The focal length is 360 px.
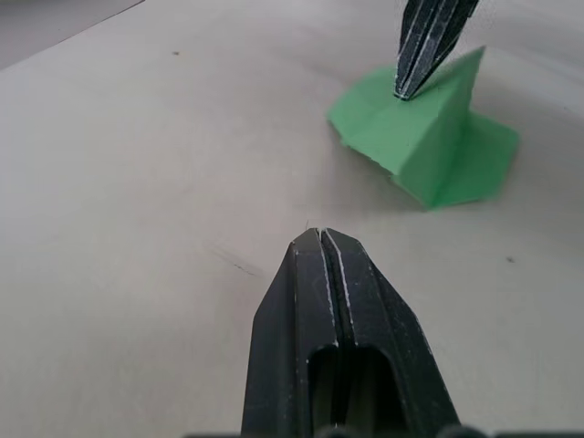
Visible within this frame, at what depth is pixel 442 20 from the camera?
168mm

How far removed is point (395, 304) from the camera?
0.220ft

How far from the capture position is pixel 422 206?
183mm

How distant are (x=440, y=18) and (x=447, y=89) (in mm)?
33

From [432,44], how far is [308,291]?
0.156 m

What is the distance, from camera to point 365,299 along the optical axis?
6.5cm

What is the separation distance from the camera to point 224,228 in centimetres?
16.4

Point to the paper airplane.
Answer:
[438, 146]

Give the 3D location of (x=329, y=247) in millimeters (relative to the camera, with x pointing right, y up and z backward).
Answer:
(8, -6, -78)

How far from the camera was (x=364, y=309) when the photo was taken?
0.064 meters

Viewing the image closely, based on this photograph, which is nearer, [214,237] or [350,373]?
[350,373]

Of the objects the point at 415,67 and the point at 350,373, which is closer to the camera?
the point at 350,373

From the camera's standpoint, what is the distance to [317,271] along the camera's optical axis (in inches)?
2.77

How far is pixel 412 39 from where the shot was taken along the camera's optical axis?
0.571 ft

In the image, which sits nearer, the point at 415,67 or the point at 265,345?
the point at 265,345

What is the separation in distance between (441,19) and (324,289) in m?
0.161

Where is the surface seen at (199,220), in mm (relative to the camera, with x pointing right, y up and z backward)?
(-43, -1, -166)
